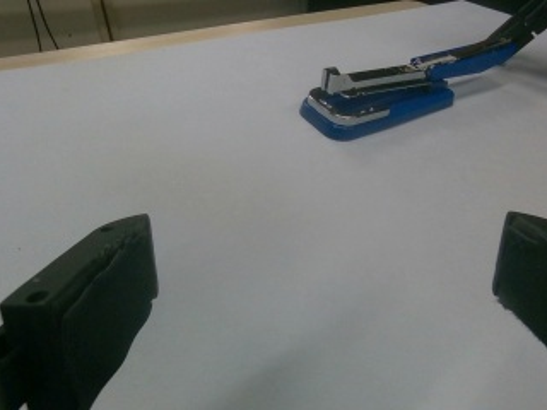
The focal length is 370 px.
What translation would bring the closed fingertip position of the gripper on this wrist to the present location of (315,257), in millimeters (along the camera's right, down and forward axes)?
(8, 19, 77)

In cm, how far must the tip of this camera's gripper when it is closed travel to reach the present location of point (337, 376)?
7.0

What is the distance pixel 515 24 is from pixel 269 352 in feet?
1.210

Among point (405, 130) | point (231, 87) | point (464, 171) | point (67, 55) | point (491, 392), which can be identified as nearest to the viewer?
point (491, 392)

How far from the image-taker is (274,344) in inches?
6.11

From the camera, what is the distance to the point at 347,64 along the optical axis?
0.376m

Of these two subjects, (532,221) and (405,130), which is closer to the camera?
(532,221)

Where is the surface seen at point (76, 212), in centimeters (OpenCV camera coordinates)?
(-10.9, 0.4, 20.8)

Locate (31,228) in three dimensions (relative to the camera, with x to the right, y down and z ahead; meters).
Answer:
(-0.127, 0.012, 0.198)

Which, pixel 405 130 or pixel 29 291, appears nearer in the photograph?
pixel 29 291

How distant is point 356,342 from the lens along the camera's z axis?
0.513ft

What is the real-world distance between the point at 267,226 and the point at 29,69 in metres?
0.281

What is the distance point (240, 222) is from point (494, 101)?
0.271m

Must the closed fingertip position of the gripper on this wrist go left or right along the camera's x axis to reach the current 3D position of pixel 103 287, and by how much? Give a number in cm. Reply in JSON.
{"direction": "left", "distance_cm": 4.6}

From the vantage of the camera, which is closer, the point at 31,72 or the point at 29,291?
the point at 29,291

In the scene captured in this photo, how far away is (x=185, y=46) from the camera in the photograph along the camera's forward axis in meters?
0.387

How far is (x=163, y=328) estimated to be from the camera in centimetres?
15.9

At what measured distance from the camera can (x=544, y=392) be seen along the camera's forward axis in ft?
0.468

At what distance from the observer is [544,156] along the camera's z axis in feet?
0.874

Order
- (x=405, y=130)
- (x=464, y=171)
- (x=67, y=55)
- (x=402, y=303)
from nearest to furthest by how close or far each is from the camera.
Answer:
(x=402, y=303)
(x=464, y=171)
(x=405, y=130)
(x=67, y=55)

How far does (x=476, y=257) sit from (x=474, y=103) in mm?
189

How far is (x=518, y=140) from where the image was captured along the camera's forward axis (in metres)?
0.279

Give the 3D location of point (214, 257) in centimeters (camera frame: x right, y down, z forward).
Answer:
(-3.0, 2.6, 18.8)

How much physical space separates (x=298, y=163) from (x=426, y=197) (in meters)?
0.084

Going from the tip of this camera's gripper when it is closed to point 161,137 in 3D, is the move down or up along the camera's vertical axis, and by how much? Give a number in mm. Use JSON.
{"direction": "up", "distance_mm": 55}

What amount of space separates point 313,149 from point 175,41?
29.8 cm

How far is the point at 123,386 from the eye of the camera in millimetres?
141
